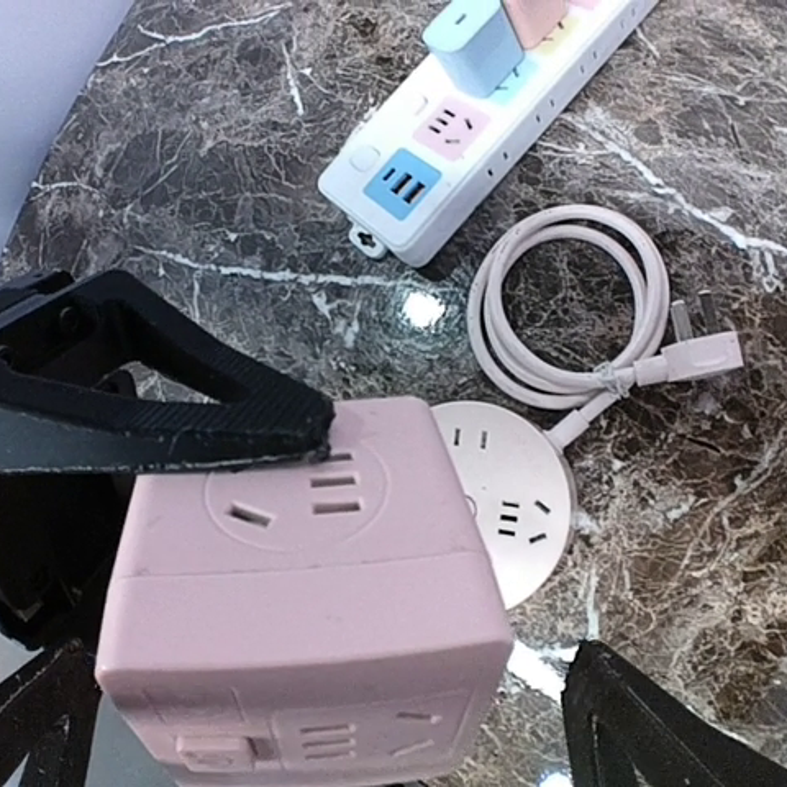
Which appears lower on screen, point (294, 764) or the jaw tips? point (294, 764)
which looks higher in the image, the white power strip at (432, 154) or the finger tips the white power strip at (432, 154)
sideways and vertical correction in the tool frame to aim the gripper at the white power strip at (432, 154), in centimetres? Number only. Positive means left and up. -5.2, 8.3
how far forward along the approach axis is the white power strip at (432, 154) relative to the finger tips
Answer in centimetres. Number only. 24.1
